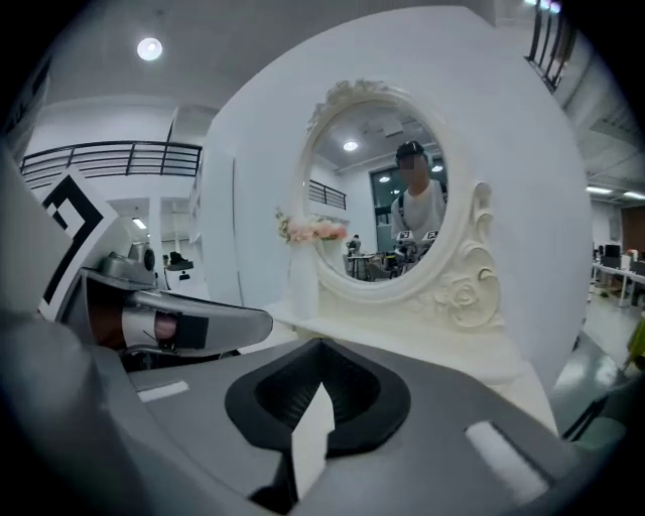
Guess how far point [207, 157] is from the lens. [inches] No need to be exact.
33 inches

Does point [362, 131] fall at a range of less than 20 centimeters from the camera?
No

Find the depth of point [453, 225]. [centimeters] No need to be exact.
26 centimeters

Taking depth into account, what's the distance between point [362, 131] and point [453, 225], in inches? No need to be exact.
15 inches

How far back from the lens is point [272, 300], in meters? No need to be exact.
0.81 meters

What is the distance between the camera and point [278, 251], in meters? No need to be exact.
0.72 meters

